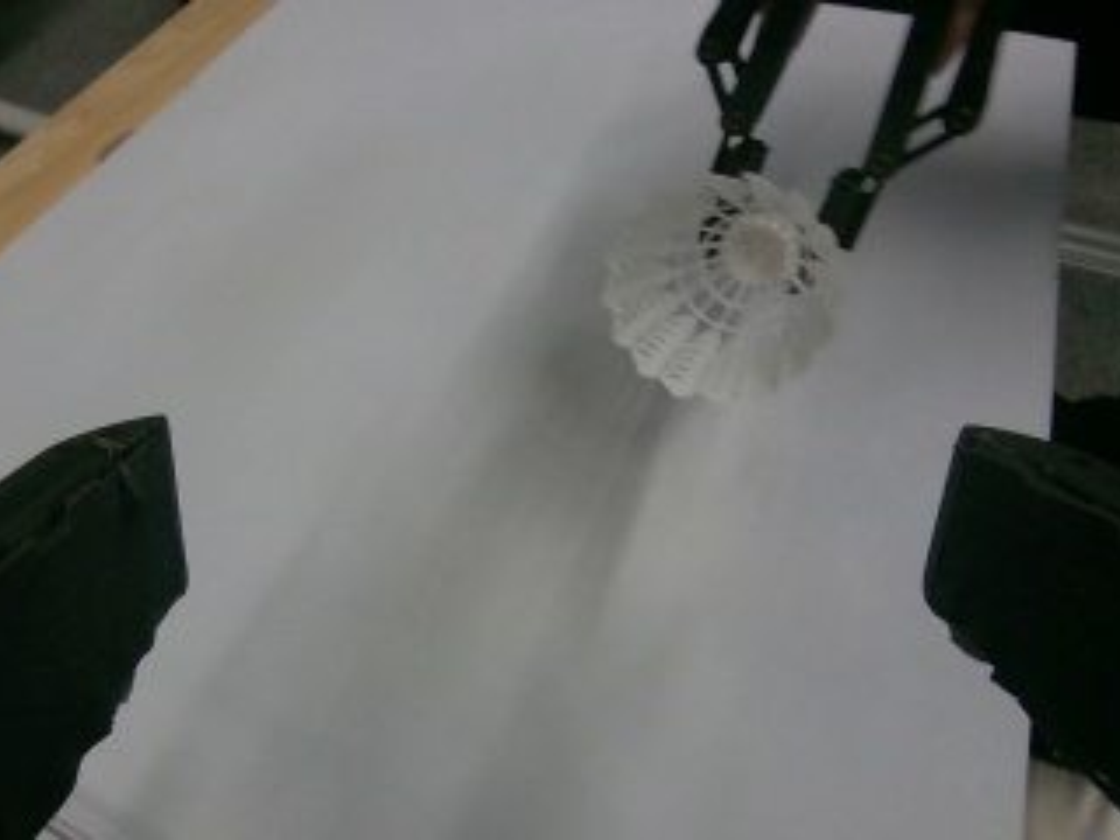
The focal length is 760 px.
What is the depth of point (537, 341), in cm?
34.5
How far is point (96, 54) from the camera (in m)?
1.732
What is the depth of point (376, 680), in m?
0.264
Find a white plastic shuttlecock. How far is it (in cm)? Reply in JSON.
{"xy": [722, 285], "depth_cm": 24.0}
